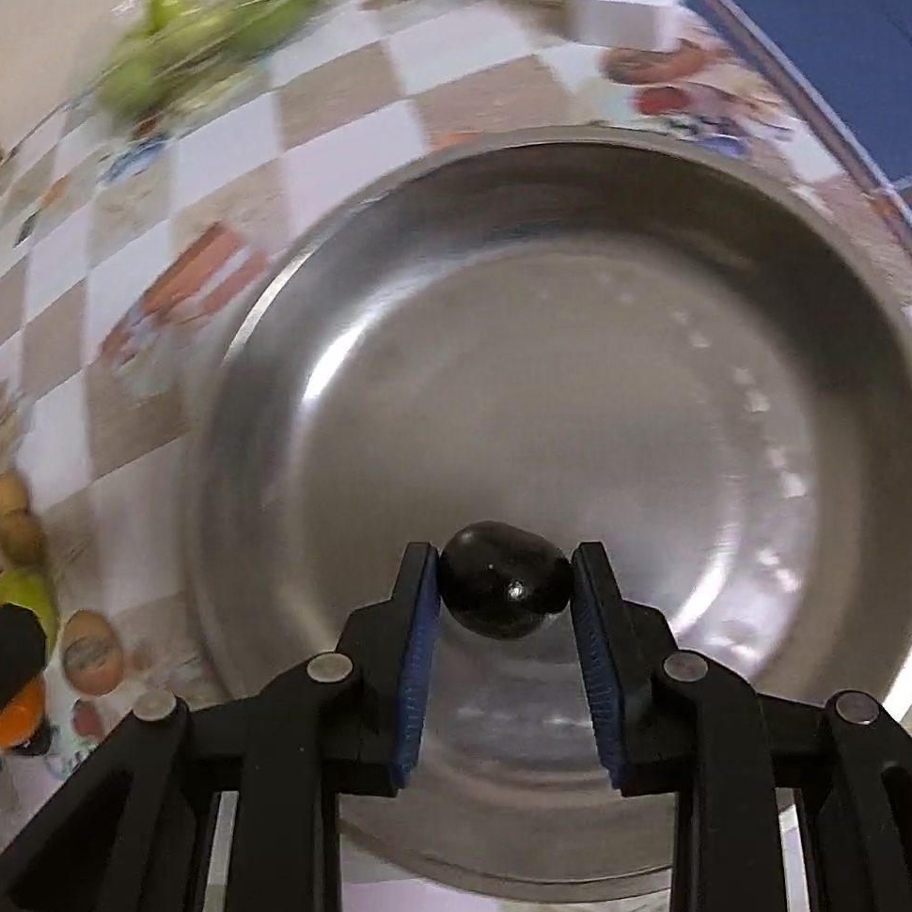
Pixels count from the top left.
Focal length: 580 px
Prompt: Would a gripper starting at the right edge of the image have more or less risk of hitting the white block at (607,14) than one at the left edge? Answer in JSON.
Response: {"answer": "more"}

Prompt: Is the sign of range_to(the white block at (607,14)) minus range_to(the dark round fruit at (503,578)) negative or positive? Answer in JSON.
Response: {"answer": "positive"}

